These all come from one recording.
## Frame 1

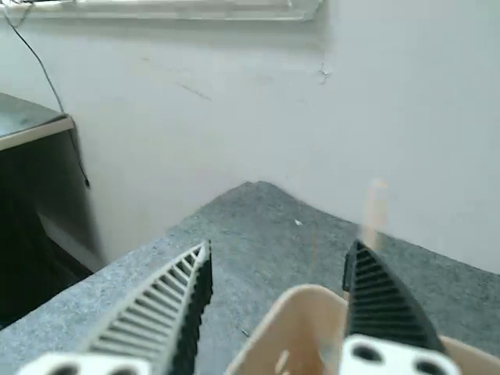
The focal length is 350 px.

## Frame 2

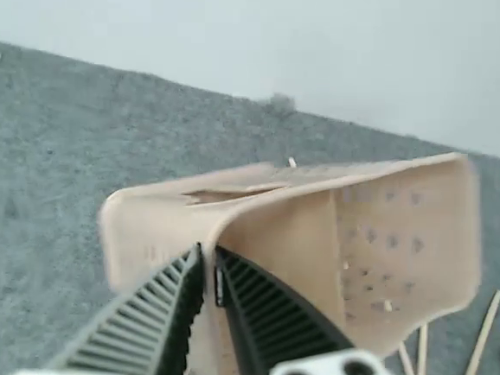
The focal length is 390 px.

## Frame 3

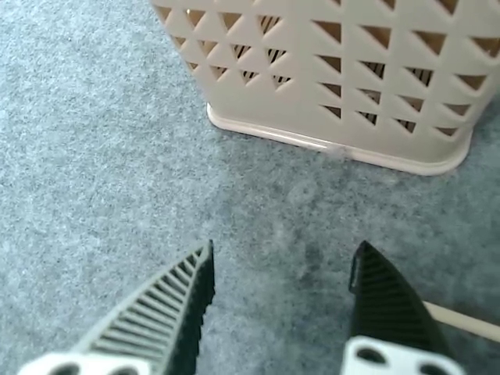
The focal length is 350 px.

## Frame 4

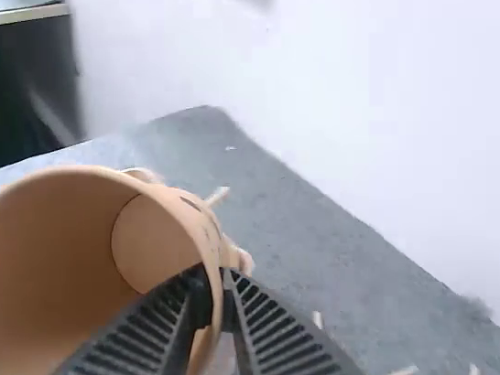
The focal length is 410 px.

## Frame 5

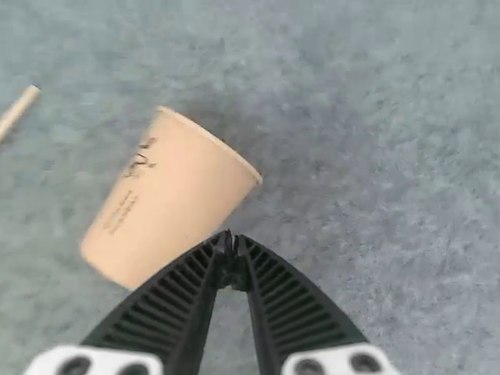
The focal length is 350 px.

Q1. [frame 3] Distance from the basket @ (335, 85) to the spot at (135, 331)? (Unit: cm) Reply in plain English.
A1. It comes to 11.5 cm.

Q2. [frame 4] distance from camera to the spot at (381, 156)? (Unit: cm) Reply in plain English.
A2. It's about 50.2 cm away.

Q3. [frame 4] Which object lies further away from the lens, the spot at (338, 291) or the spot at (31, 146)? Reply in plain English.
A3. the spot at (31, 146)

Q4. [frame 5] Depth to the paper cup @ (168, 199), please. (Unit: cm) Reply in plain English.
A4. Maybe 18.7 cm.

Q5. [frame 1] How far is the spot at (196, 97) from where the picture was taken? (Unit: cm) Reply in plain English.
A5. 58.2 cm from the camera.

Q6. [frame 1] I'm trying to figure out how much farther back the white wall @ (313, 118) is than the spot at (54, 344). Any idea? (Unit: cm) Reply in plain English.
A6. The white wall @ (313, 118) is 11.8 cm farther back.

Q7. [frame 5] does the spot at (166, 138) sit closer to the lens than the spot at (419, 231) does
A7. Yep

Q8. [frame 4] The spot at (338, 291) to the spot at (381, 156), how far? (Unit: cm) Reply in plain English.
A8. About 17.1 cm apart.

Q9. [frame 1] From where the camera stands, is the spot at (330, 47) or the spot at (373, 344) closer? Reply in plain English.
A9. That's the spot at (373, 344).

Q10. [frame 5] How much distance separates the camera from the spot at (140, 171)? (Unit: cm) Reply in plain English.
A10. Roughly 19.3 cm.

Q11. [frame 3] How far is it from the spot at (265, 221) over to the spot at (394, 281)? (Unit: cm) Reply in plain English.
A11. Roughly 8.9 cm in a straight line.

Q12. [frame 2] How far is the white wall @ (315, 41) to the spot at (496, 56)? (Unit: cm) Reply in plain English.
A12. approx 17.6 cm

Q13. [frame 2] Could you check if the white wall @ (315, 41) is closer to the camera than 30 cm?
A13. Nope

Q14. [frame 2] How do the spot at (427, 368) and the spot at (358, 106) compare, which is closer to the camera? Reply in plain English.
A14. The spot at (427, 368) sits closer.

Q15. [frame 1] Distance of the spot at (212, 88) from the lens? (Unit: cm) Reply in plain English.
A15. Around 55.0 cm.

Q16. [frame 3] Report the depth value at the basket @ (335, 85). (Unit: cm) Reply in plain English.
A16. 14.4 cm from the camera.

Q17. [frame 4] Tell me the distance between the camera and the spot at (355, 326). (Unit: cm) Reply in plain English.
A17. Around 44.3 cm.

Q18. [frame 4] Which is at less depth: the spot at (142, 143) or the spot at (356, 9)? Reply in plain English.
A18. The spot at (356, 9) is closest.

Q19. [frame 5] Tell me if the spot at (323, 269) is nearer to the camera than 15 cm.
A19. Nope

